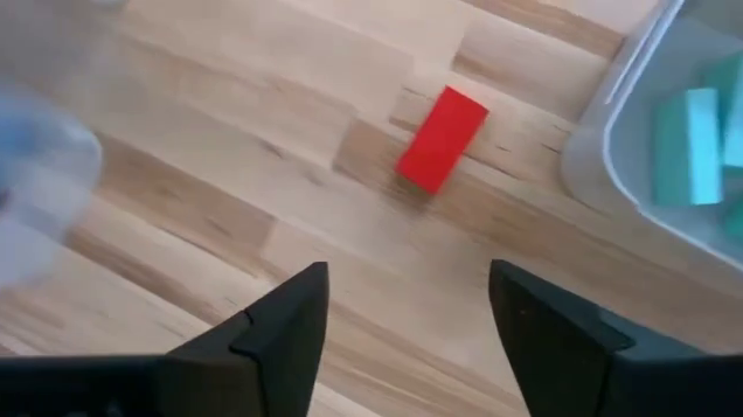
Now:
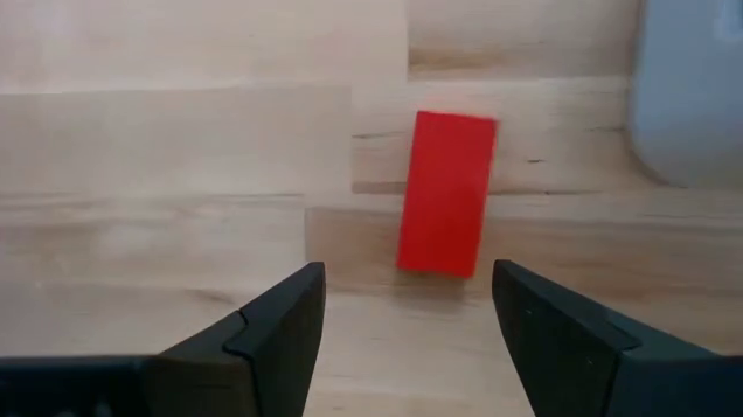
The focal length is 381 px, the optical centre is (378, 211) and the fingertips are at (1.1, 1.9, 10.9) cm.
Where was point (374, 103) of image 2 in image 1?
[423, 73]
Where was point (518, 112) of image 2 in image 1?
[504, 115]
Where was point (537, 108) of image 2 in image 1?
[516, 118]
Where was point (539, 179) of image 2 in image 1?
[499, 160]
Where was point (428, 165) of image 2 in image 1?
[438, 118]
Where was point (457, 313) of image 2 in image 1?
[417, 221]
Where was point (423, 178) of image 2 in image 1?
[432, 124]
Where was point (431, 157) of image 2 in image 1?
[442, 115]
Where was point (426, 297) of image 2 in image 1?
[402, 202]
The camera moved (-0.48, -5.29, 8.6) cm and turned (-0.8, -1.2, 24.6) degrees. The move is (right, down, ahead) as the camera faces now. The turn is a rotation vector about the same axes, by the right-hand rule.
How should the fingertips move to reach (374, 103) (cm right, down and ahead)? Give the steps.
Match in image 1: (423, 73)
Lens distortion: small
Without the rotation = (423, 73) rotated by (0.8, 1.2, -24.6) degrees = (368, 59)
Parallax in y = 59 − 103 = -44 px
Pixels from centre = 59 − 211 = -152 px
Depth = (focal length × move down − pixels from centre × move ahead) / parallax = (381 × (-5.29) − (-152) × 8.6) / (-44) = (-2015.49 − (-1307.2)) / (-44) = -708.29 / (-44) = 16.1 cm
Right of the camera = (x − centre x) × depth / focal length = (374 − 378) × 16.1 / 381 = -0.2 cm
Down from the camera = (y − centre y) × depth / focal length = (103 − 211) × 16.1 / 381 = -4.6 cm
Offset = (right, down, depth) − fingertips = (-0.2, -4.6, 16.1) − (1.1, 1.9, 10.9) = (-1.3, -6.5, 5.2) cm
If I closed now, would that point be between the fingertips? no
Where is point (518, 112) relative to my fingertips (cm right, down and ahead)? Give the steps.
Match in image 1: (504, 115)
Lens distortion: small
Without the rotation = (504, 115) rotated by (0.8, 1.2, -24.6) degrees = (460, 63)
Parallax in x = 460 − 518 = -58 px
Pixels from centre = 460 − 378 = 82 px
Depth = (focal length × move right − pixels from centre × move ahead) / parallax = (381 × (-0.48) − 82 × 8.6) / (-58) = (-182.88 − 705.2) / (-58) = -888.08 / (-58) = 15.3 cm
Right of the camera = (x − centre x) × depth / focal length = (518 − 378) × 15.3 / 381 = 5.6 cm
Down from the camera = (y − centre y) × depth / focal length = (112 − 211) × 15.3 / 381 = -4.0 cm
Offset = (right, down, depth) − fingertips = (5.6, -4.0, 15.3) − (1.1, 1.9, 10.9) = (4.5, -5.9, 4.4) cm
If I closed now, would that point be between the fingertips? no
